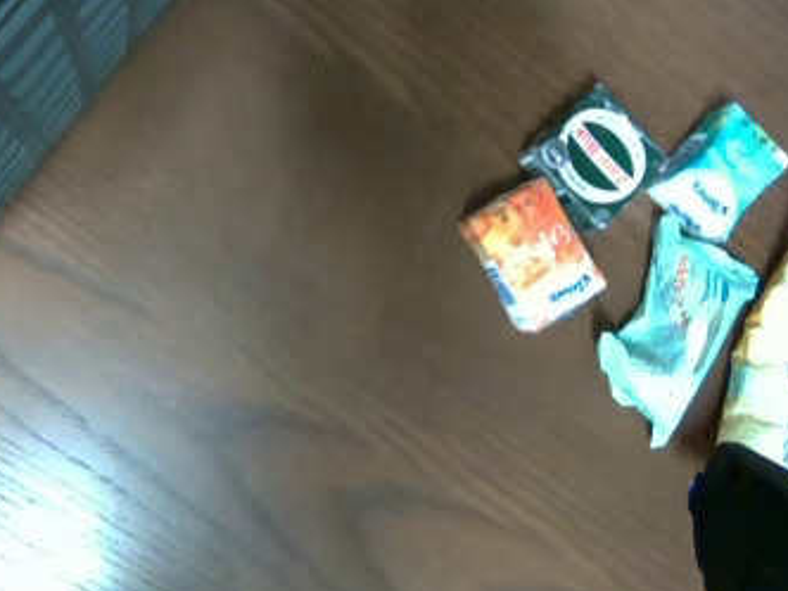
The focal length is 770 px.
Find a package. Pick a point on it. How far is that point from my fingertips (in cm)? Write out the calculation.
Where the fingertips would meet: at (306, 489), depth ≈ 9.5 cm
Package: at (523, 238), depth ≈ 43.0 cm
Ahead = object depth - fingertip depth = 43.0 - 9.5 = 33.5 cm
Right of the fingertips ≈ 11.8 cm
Down from the fingertips ≈ -2.2 cm
Straight-line distance = sqrt(ahead^2 + right^2 + down^2) = sqrt(33.5^2 + 11.8^2 + (-2.2)^2) = 35.6 cm
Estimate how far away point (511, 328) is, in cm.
45.5
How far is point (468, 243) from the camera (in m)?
0.456
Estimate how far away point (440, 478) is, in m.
0.438
